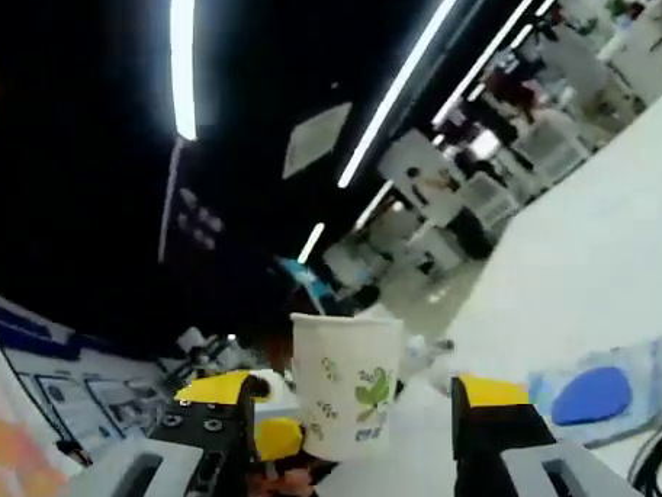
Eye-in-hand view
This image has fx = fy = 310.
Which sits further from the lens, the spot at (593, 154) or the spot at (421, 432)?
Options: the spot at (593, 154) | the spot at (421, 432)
the spot at (593, 154)
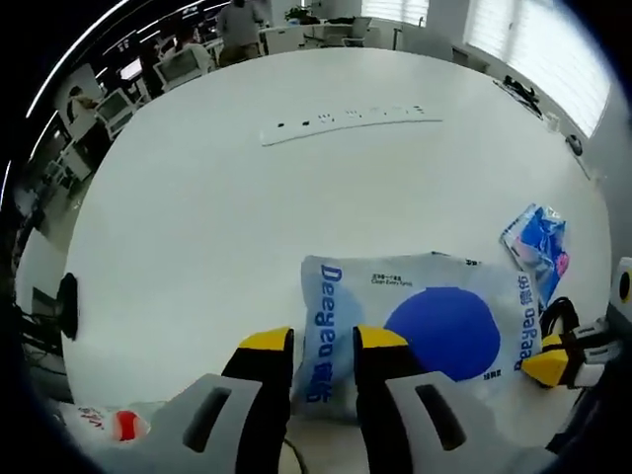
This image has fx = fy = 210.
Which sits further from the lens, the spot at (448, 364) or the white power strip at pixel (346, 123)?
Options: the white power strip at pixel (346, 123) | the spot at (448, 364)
the white power strip at pixel (346, 123)
